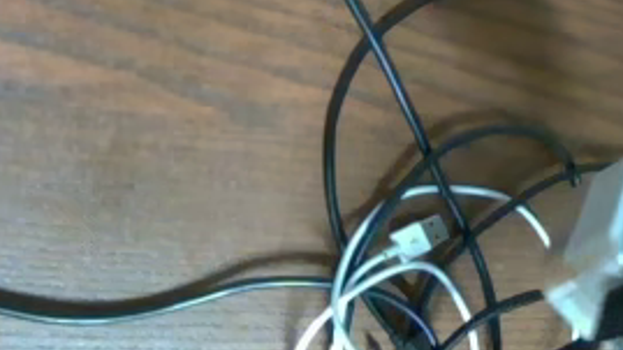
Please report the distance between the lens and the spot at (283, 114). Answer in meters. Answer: 0.316 meters.
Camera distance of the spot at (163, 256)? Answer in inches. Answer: 12.0 inches.
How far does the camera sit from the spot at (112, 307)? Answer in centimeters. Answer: 30.2 centimeters.
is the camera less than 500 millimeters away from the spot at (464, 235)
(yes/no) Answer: Yes.
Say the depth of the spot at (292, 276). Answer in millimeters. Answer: 318 millimeters.
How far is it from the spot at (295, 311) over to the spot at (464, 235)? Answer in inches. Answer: 3.2 inches.
